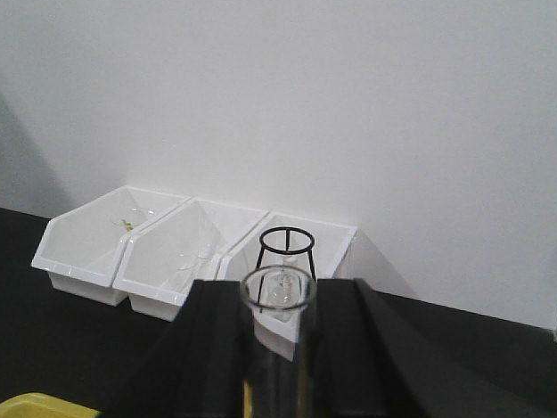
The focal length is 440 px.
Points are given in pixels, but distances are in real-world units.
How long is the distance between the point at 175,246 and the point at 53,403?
0.326 m

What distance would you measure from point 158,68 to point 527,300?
70.9cm

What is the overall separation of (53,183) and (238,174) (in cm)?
45.1

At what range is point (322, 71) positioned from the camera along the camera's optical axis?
0.669 meters

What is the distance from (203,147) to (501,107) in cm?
47.9

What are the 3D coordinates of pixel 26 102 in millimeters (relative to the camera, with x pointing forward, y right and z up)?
(903, -519, 221)

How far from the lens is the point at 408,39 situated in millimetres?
613

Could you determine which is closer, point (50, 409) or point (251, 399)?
point (251, 399)

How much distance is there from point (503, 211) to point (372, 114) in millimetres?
237

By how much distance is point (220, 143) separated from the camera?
0.777 metres

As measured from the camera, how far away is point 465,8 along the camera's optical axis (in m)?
0.576

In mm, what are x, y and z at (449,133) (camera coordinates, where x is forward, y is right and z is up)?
(637, 247, 110)

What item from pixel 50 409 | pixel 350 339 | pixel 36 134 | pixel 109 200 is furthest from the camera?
pixel 36 134

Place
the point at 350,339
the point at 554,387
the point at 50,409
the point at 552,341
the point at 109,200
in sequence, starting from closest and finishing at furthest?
the point at 350,339 < the point at 50,409 < the point at 554,387 < the point at 552,341 < the point at 109,200

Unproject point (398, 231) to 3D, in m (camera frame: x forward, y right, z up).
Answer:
(0.716, 0.194, -0.036)

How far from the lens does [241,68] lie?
71.2 centimetres

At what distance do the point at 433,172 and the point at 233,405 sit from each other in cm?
64.4

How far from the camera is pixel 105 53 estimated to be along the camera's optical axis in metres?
0.794

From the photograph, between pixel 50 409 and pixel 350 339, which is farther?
pixel 50 409

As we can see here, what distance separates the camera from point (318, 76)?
0.674 meters

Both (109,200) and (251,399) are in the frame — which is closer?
(251,399)

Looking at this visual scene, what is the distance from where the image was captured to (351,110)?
2.214 ft

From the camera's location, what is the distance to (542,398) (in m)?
0.556
